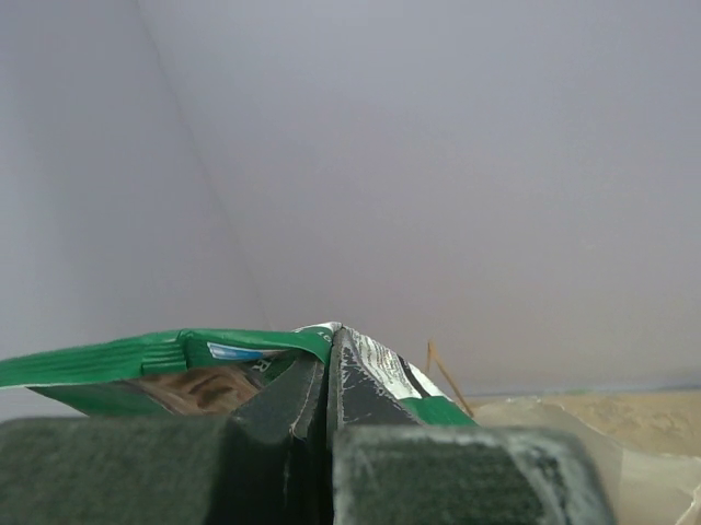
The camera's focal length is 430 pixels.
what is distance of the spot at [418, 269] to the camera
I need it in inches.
The spot at [418, 269] sits about 24.6 in away.
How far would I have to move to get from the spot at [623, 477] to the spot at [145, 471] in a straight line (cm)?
48.0 cm or so.
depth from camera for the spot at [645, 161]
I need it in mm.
About 498 mm.
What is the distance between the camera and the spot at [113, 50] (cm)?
40.3 cm or so.
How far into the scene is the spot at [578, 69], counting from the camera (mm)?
443 mm from the camera.
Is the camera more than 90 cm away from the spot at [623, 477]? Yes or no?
no
